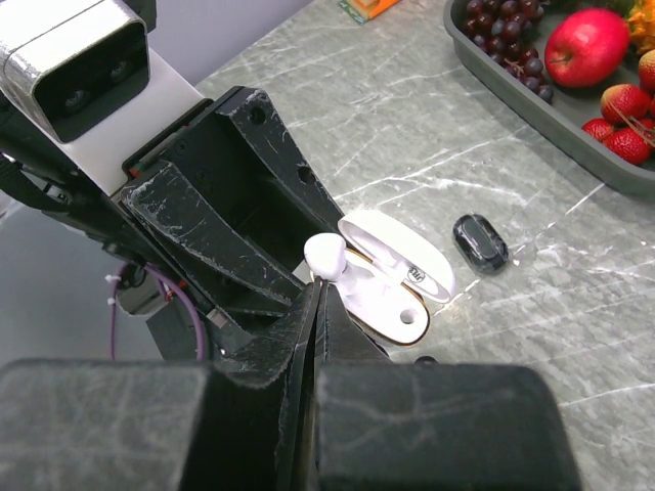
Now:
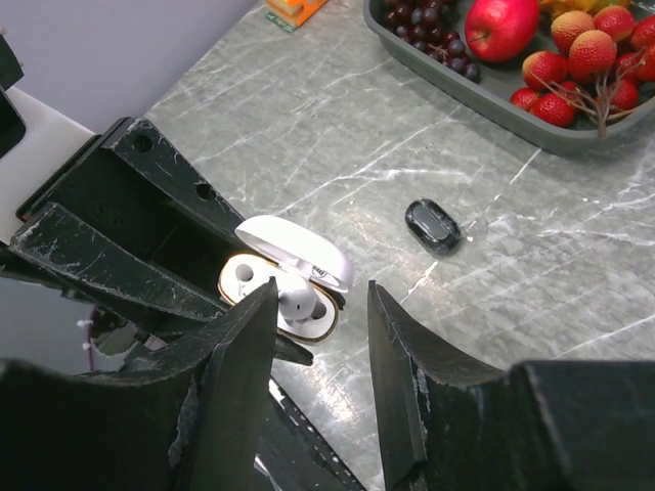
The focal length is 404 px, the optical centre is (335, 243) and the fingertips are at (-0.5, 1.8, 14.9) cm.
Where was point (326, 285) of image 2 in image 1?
[419, 291]
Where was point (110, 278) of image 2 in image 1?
[206, 247]
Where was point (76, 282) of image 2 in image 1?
[173, 245]
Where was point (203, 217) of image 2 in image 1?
[301, 200]
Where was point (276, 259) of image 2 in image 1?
[371, 255]
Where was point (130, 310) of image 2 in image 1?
[207, 280]
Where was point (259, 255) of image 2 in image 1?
[353, 248]
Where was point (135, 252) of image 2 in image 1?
[230, 224]
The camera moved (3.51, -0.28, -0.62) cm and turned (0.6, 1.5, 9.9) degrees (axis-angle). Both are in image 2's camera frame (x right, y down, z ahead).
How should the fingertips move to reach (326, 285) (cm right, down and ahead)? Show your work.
In image 1: (419, 291)
Lens distortion: small
With the camera's turn undone = (419, 291) rotated by (-0.6, -1.5, -9.9) degrees = (415, 281)
Parallax in x = 415 - 326 = 89 px
Pixels from centre = 415 - 335 = 80 px
Depth = (focal length × move right - pixels from centre × move ahead) / parallax = (404 × 3.51 - 80 × (-0.62)) / 89 = (1418.04 - (-49.6)) / 89 = 1467.64 / 89 = 16.5 cm
Right of the camera = (x - centre x) × depth / focal length = (326 - 335) × 16.5 / 404 = -0.4 cm
Down from the camera = (y - centre y) × depth / focal length = (285 - 243) × 16.5 / 404 = 1.7 cm
From the fingertips = (right, down, depth) - fingertips = (-0.4, 1.7, 16.5) - (-0.5, 1.8, 14.9) = (0.1, -0.1, 1.6) cm
Would closing now pinch that exact spot? maybe
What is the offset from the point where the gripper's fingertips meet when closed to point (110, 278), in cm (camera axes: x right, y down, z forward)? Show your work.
In image 1: (206, 247)
Lens distortion: small
With the camera's turn undone = (206, 247) rotated by (-0.6, -1.5, -9.9) degrees = (197, 275)
Parallax in x = 197 - 110 = 87 px
Pixels from centre = 197 - 335 = -138 px
Depth = (focal length × move right - pixels from centre × move ahead) / parallax = (404 × 3.51 - (-138) × (-0.62)) / 87 = (1418.04 - 85.56) / 87 = 1332.48 / 87 = 15.3 cm
Right of the camera = (x - centre x) × depth / focal length = (110 - 335) × 15.3 / 404 = -8.5 cm
Down from the camera = (y - centre y) × depth / focal length = (278 - 243) × 15.3 / 404 = 1.3 cm
From the fingertips = (right, down, depth) - fingertips = (-8.5, 1.3, 15.3) - (-0.5, 1.8, 14.9) = (-8.0, -0.5, 0.4) cm
Would closing now pinch that exact spot? no
